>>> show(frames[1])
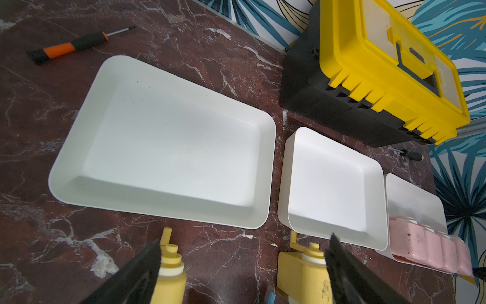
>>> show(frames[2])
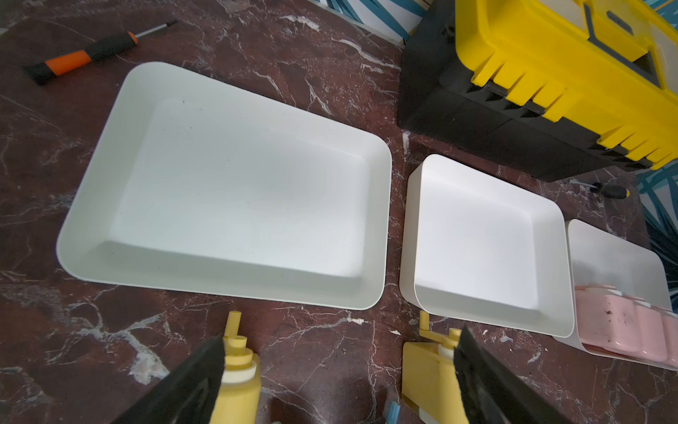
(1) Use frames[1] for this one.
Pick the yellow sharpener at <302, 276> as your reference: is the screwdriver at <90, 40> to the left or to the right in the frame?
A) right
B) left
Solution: B) left
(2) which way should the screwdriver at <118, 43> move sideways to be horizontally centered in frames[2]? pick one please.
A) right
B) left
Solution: A) right
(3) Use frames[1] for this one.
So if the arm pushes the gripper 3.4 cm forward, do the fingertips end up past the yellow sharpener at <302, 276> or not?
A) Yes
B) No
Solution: B) No
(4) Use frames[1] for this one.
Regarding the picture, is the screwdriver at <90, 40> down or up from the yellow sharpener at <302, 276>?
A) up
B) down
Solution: A) up
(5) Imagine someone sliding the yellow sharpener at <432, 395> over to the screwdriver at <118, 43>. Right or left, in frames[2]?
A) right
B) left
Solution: B) left
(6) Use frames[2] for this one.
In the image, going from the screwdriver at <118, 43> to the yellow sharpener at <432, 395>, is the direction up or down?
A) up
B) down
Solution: B) down
